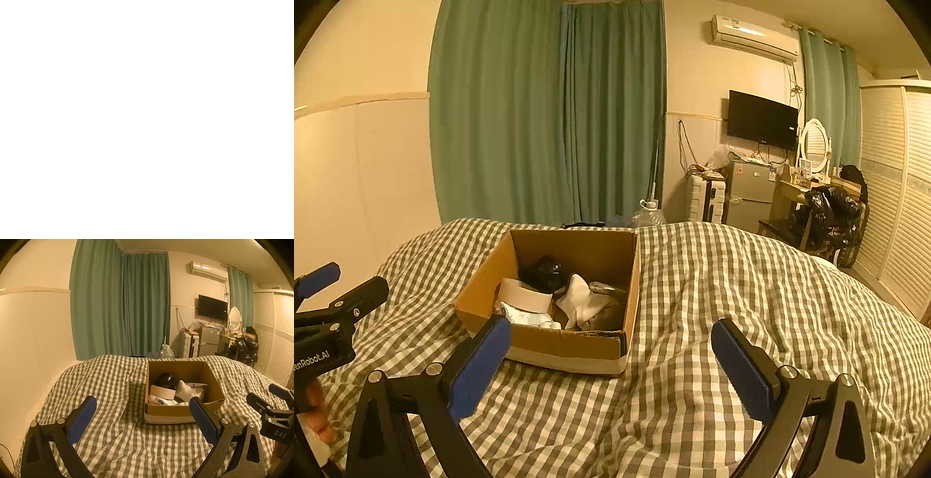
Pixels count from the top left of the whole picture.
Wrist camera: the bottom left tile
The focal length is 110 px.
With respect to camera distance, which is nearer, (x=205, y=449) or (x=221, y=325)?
(x=205, y=449)

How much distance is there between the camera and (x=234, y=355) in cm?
118.1

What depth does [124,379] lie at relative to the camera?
39.9cm

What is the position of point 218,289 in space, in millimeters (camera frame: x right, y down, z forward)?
(1473, -1473, 1492)

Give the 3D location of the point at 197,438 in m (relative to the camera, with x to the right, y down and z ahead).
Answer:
(0.140, 0.194, 0.228)

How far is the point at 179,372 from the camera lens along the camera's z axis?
1.270 ft

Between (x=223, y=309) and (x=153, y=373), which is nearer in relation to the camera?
(x=153, y=373)

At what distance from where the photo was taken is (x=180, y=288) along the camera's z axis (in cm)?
176.7

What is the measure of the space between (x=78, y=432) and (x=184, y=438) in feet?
0.88

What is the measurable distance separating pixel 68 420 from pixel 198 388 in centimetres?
34.5

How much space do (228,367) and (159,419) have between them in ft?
1.31

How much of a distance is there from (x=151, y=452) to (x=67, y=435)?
222mm

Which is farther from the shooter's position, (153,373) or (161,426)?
(153,373)

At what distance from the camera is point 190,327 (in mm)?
2023

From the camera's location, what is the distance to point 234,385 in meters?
0.34

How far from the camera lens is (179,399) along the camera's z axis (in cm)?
33.5

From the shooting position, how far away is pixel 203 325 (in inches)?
74.07

